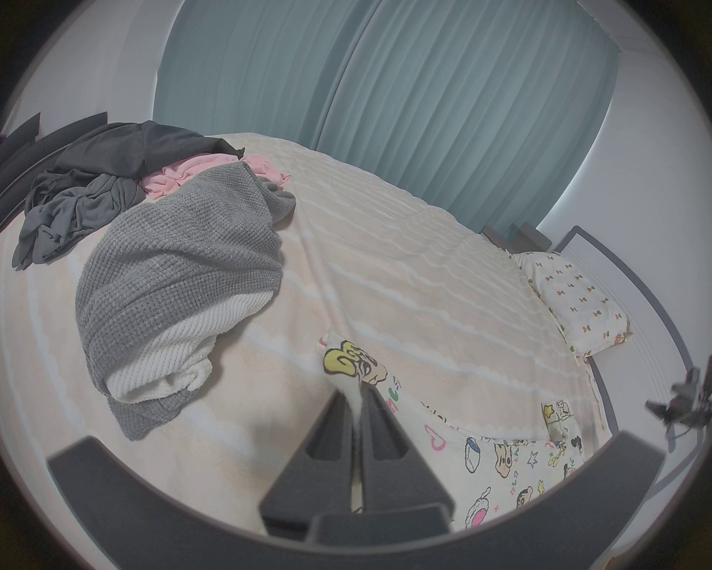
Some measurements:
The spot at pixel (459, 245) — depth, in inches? It's 22.6 in away.
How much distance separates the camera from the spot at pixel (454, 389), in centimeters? That's 18.1 cm.
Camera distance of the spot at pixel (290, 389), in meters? Roughly 0.129 m from the viewpoint.
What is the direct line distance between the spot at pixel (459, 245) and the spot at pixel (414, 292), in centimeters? Somewhere around 41.4 cm.
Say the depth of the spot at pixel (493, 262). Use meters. Approximately 0.637 m.
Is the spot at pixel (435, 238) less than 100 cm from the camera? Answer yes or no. yes
